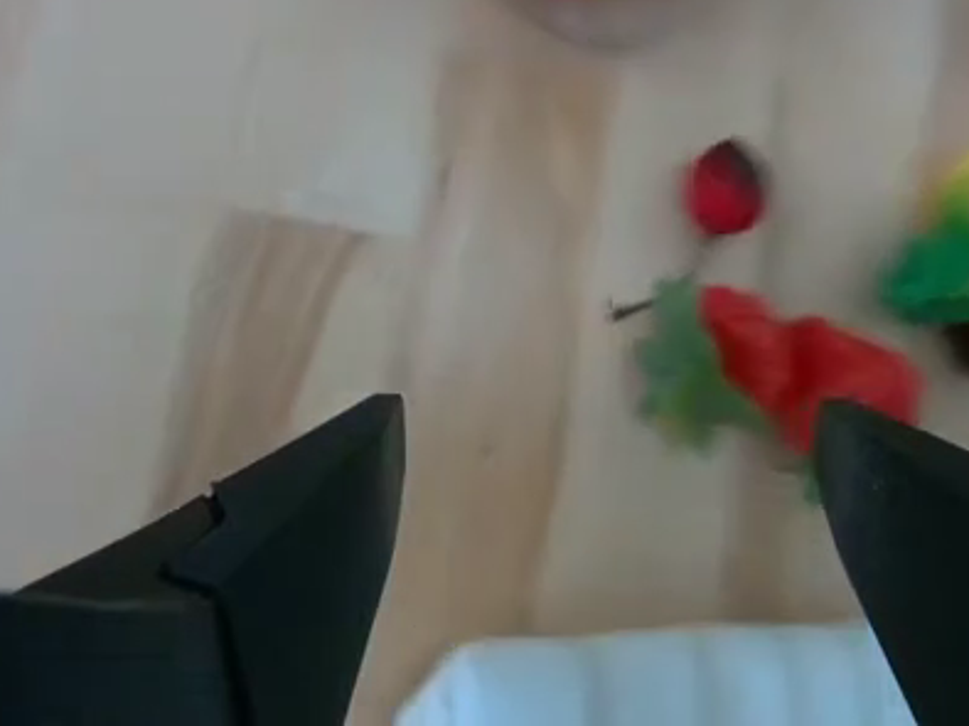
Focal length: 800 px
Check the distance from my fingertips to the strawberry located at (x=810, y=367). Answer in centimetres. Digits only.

9

